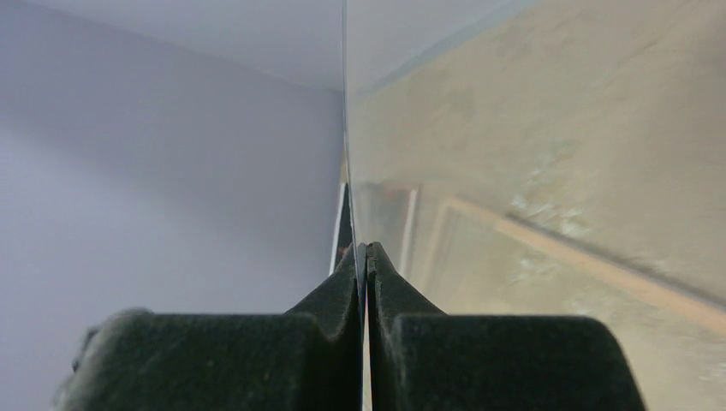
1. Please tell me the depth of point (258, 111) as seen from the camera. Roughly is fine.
85 centimetres
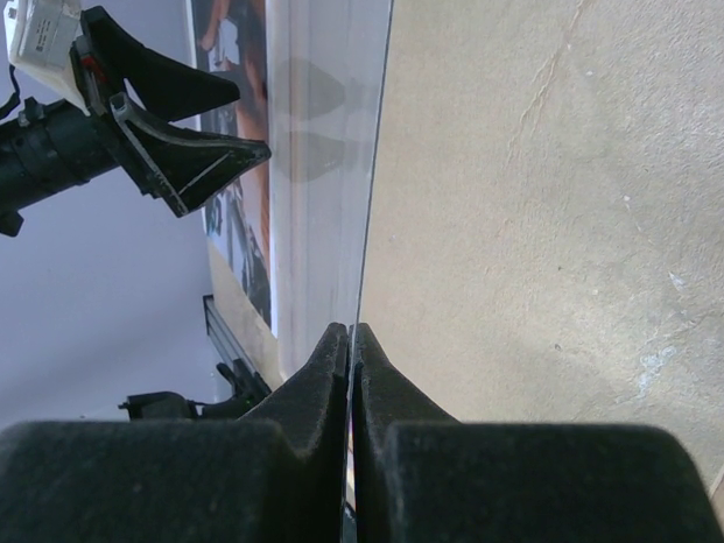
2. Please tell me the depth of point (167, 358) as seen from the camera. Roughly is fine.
83 centimetres
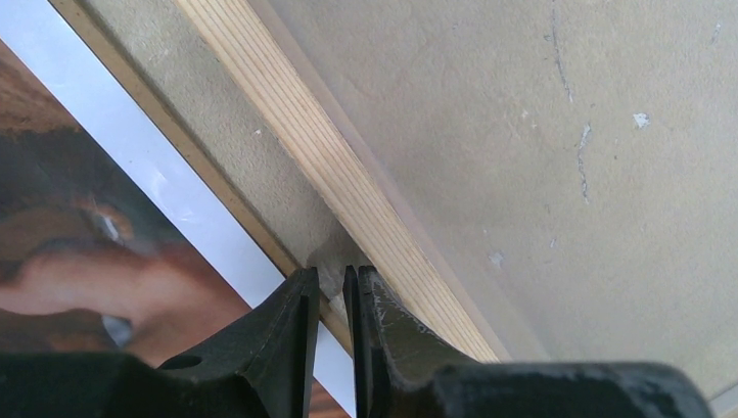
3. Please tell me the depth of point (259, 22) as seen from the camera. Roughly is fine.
11 centimetres
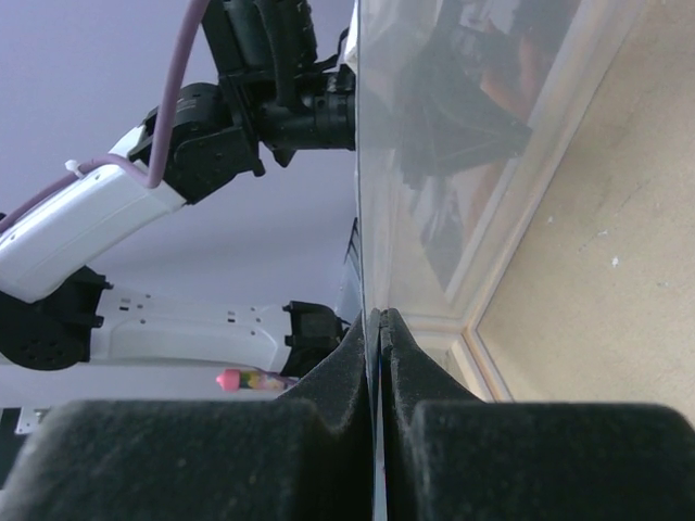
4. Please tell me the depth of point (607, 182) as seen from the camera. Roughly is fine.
29 centimetres
